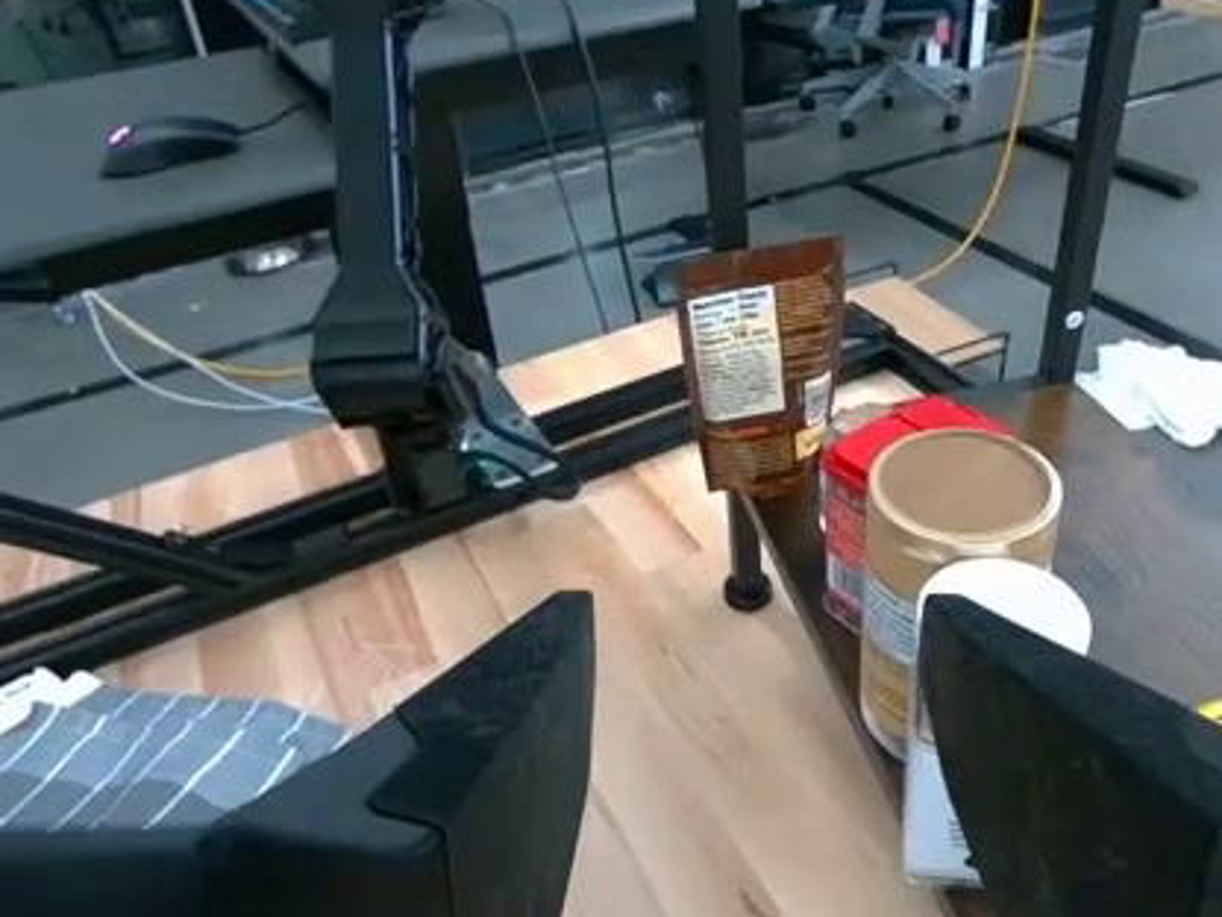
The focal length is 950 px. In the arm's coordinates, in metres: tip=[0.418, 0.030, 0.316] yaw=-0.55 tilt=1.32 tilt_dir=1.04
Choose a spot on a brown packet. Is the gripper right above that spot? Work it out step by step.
Brown packet: pixel (765, 368)
Spot straight below the gripper: below the image
Gap right in the image ~ 0.017 m
Gap up in the image ~ 0.301 m
Image right, in the arm's axes = (cos(yaw), sin(yaw)) = (cos(-0.55), sin(-0.55)) = (0.853, -0.523)
Image up, in the arm's axes = (-sin(yaw), cos(yaw)) = (0.523, 0.853)
Move = gap right * image right + gap up * image up = 0.017 * (0.853, -0.523) + 0.301 * (0.523, 0.853) = (0.172, 0.248) m
Target = tip + move = (0.418, 0.030) + (0.172, 0.248) = (0.590, 0.278) m
Length of the move = sqrt(0.172**2 + 0.248**2) = 0.302 m
Lined up (within 0.02 m)? 0.302 >= 0.02, so no
